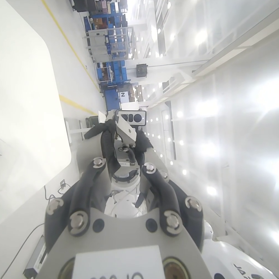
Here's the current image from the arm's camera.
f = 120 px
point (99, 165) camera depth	9.3 cm
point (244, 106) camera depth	419.0 cm
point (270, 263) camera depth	404.5 cm
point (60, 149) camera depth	54.2 cm
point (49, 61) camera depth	53.6 cm
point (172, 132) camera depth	710.8 cm
